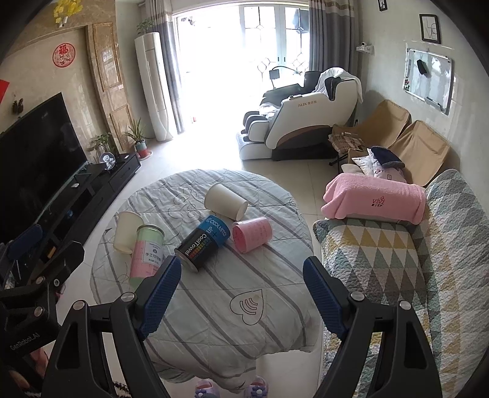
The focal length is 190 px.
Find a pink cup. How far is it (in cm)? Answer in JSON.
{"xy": [250, 234], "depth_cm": 36.2}
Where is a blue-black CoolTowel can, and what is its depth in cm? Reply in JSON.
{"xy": [204, 241], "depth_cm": 35.3}
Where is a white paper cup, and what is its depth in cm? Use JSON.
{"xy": [130, 221], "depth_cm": 39.7}
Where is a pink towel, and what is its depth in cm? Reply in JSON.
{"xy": [350, 194], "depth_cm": 75.7}
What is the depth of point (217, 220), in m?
0.383
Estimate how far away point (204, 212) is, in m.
0.482
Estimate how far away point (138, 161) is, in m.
1.993
